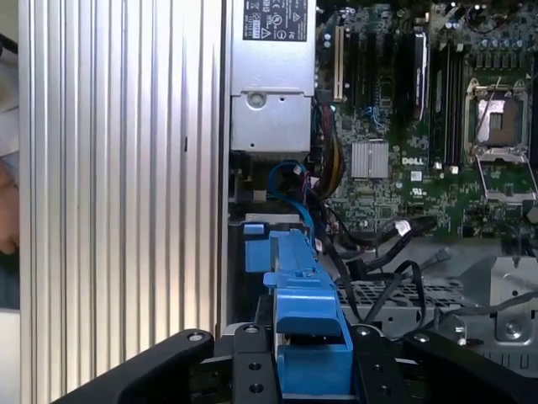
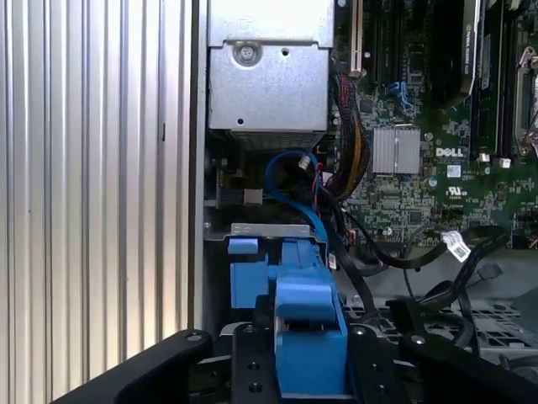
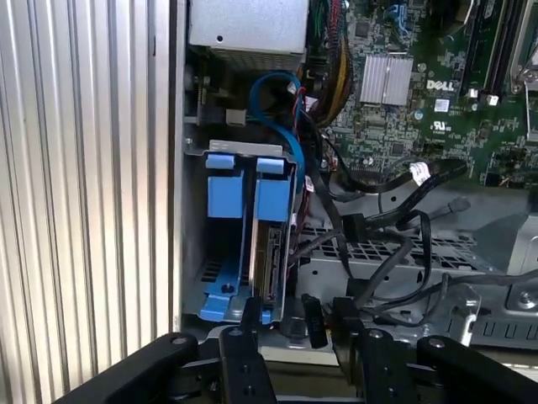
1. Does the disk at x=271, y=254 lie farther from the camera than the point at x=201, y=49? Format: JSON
{"result": true}
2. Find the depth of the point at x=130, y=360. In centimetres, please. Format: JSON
{"result_cm": 9.3}
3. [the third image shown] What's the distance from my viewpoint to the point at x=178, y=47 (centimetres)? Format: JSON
{"result_cm": 17.5}
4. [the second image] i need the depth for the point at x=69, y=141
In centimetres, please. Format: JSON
{"result_cm": 34.4}
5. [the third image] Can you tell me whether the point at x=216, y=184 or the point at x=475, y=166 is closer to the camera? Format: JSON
{"result": "point at x=216, y=184"}
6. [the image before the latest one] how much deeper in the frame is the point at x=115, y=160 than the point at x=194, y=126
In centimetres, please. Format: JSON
{"result_cm": 17.4}
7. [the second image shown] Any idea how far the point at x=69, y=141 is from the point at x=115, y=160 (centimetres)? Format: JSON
{"result_cm": 5.3}
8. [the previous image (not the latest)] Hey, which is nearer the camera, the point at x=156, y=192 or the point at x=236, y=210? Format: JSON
{"result": "point at x=236, y=210"}
